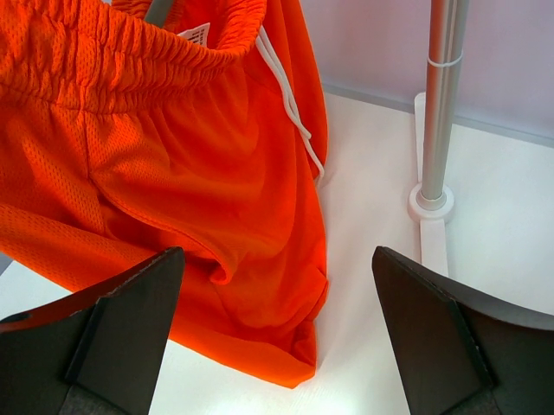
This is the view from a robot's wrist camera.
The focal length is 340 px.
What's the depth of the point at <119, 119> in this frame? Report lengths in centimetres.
18.3 cm
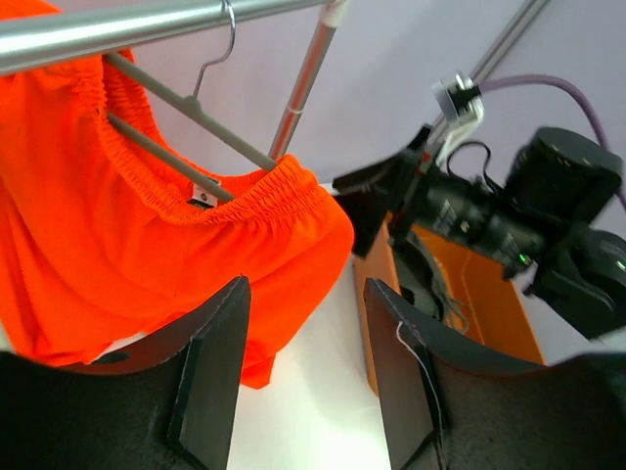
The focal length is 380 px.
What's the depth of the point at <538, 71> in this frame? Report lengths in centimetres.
76.1 cm
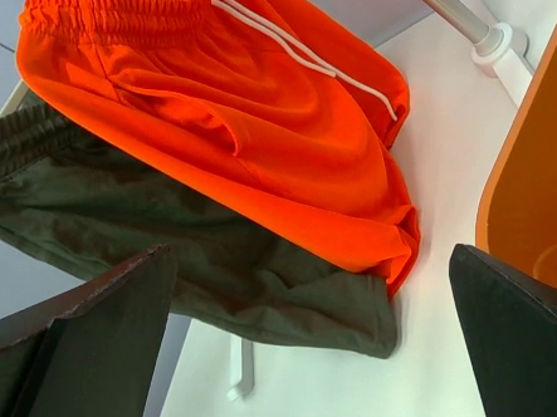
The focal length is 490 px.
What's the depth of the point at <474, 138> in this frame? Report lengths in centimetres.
53.2 cm
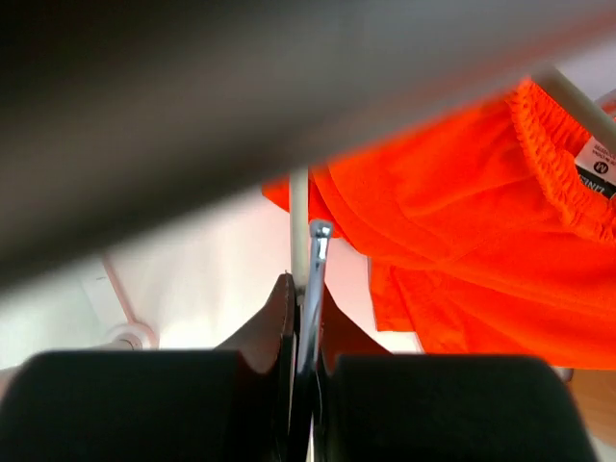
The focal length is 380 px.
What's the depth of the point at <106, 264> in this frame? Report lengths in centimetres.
46.2 cm
